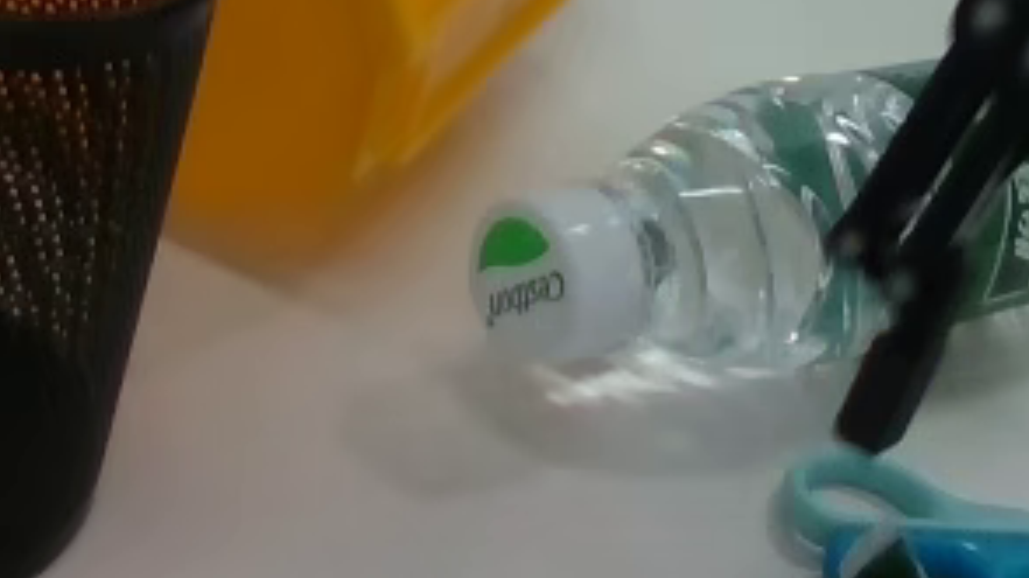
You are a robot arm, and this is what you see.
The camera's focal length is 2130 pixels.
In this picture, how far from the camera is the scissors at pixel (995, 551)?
About 15.6 inches
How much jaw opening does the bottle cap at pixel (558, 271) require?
About 1.3 inches
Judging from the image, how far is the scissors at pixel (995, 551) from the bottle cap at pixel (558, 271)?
About 3.8 inches
